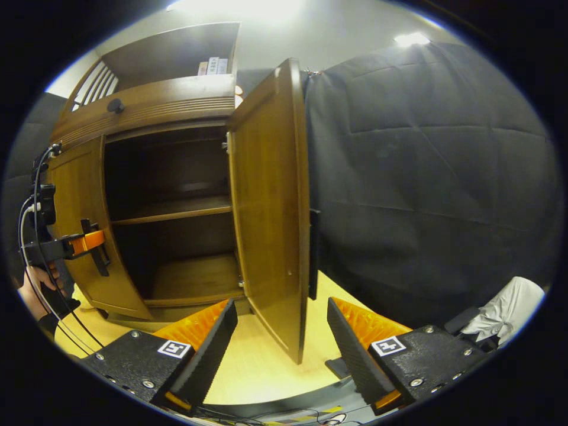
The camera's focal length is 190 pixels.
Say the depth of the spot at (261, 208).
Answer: 9.4 inches
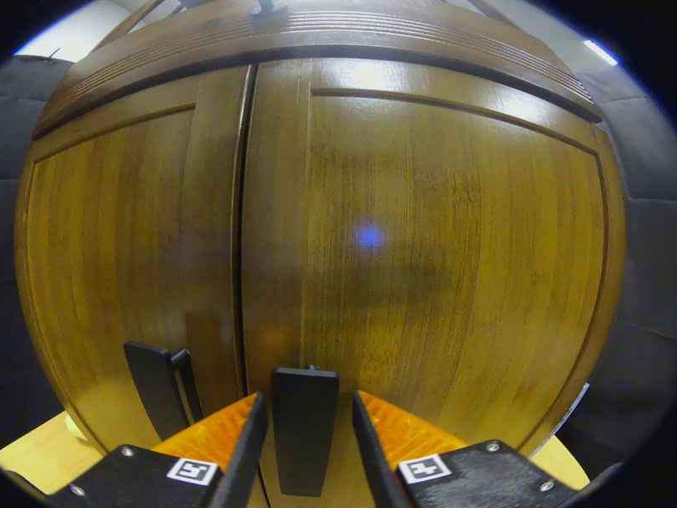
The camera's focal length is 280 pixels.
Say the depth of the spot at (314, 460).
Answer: 4.4 inches
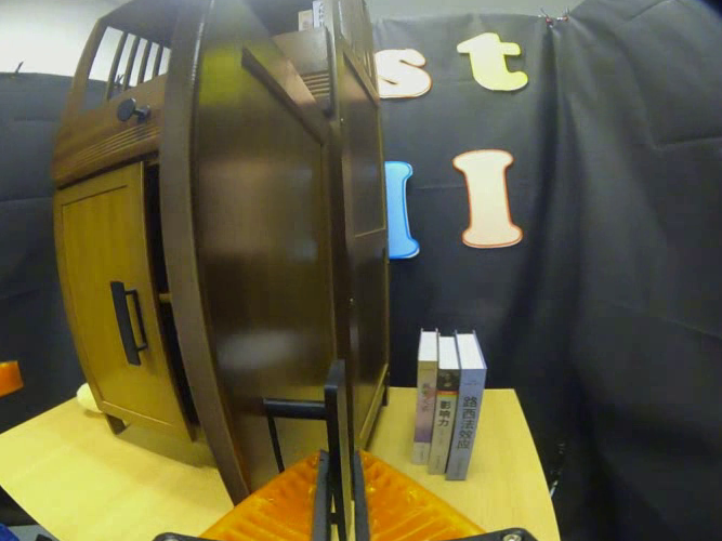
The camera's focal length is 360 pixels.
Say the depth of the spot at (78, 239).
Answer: 17.8 inches
